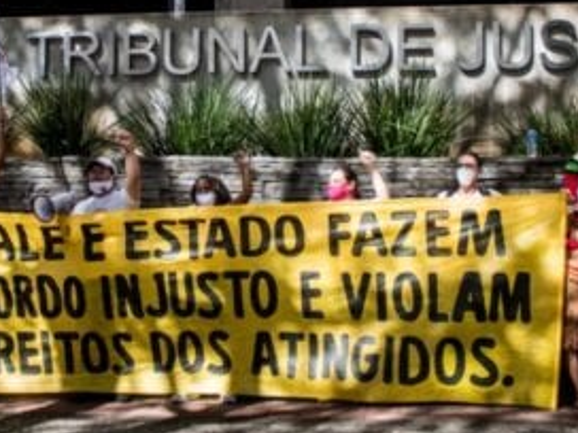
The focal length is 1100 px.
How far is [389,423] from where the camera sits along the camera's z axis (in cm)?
744

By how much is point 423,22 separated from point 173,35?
2.66 metres

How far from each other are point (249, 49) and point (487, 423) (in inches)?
220

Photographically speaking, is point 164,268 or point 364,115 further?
point 364,115

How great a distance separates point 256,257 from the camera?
813 centimetres

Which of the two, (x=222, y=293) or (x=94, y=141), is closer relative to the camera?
(x=222, y=293)

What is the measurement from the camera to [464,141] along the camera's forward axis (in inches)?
445

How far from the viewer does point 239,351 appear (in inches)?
319

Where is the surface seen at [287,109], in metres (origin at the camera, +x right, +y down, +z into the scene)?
(-0.01, -1.05, 10.77)

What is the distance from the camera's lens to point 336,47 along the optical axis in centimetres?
1167

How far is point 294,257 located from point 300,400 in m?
1.04

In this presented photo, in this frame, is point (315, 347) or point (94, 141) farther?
point (94, 141)

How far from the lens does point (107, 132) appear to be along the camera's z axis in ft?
36.7

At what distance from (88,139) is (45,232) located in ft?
8.73

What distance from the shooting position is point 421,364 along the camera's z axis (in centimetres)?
786

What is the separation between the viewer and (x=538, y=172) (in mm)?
9461

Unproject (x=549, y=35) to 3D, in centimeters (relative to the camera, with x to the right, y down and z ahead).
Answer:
(266, -186, 1136)

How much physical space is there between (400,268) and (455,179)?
6.22 ft

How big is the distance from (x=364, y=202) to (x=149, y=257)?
1.67 meters

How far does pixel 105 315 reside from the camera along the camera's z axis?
27.4 ft

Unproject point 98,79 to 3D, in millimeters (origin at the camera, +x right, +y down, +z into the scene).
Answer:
(-2048, -1474, 11746)
